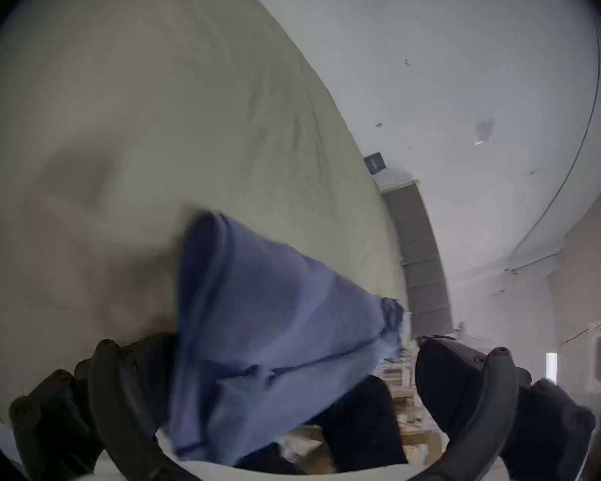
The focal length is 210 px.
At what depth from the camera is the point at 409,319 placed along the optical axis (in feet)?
3.460

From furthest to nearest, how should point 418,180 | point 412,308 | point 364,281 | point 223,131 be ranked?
1. point 418,180
2. point 412,308
3. point 364,281
4. point 223,131

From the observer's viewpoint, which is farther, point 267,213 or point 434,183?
point 434,183

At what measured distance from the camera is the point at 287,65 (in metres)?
0.417

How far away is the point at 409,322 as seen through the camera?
1048mm

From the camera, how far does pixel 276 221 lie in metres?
0.211

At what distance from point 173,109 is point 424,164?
1.696 m

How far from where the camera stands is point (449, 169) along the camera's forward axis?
137.5 cm

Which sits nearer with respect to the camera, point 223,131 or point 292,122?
point 223,131

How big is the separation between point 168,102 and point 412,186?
1694 mm

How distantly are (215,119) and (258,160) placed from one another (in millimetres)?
64

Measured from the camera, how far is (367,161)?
137.4 cm

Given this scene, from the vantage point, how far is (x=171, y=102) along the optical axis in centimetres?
11.6

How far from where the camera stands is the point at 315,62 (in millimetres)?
777

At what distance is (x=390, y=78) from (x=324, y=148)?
2.848 ft

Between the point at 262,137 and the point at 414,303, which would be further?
the point at 414,303

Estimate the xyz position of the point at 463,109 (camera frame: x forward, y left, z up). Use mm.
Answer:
(886, -1034, 842)

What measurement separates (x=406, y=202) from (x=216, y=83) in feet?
5.058

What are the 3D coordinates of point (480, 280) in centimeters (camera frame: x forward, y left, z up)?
(430.1, -496.7, -109.2)

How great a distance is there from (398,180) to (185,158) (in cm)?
171.3

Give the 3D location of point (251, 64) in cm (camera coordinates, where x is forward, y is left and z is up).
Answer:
(24.0, 7.6, 26.9)

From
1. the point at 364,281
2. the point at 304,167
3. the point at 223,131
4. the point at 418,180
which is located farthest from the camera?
the point at 418,180

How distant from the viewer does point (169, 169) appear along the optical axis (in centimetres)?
11.2
